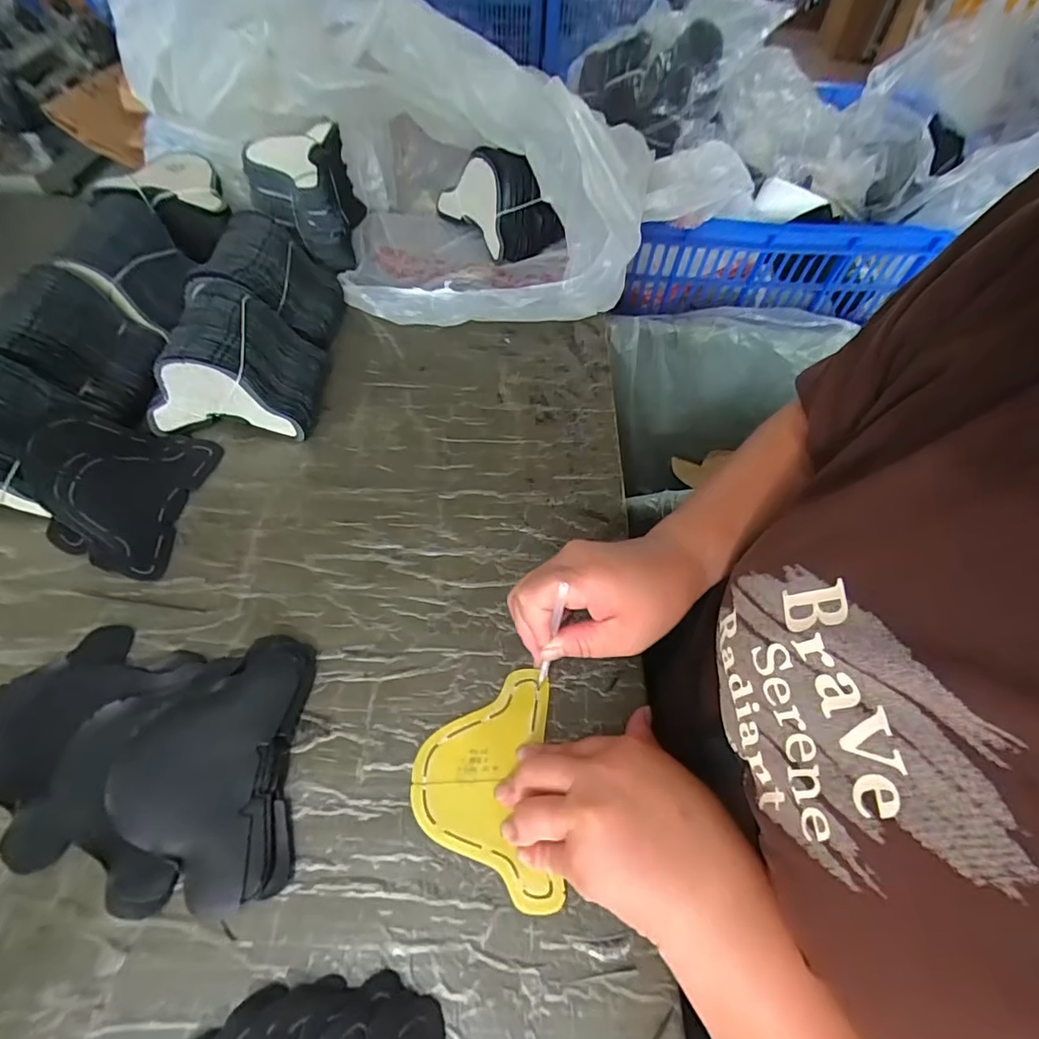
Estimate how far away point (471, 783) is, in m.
0.329
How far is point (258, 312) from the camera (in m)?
0.458
